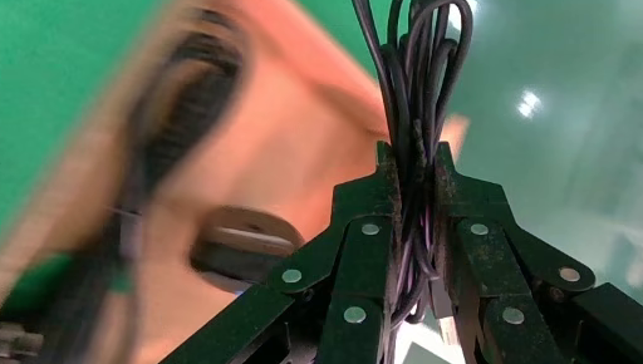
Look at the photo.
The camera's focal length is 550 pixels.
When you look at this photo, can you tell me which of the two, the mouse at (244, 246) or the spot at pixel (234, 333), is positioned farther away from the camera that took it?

the mouse at (244, 246)

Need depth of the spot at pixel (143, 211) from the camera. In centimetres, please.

30.7 centimetres

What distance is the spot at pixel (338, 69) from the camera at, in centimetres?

33.1 centimetres

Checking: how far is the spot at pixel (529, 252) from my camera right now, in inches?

4.0 inches

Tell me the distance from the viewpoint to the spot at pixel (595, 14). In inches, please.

55.3 inches

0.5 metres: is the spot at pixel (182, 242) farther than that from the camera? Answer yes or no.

no

